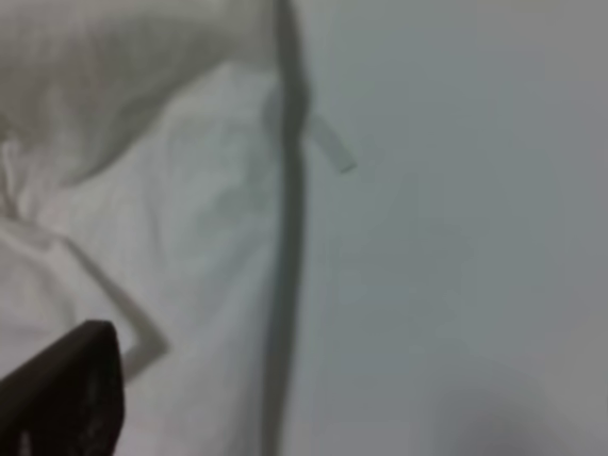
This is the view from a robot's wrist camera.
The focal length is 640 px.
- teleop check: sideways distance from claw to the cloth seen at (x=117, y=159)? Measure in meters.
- Just about 0.097 meters left.
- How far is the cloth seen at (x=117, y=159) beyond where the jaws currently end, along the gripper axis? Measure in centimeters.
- 15.9 centimeters along the approach axis.
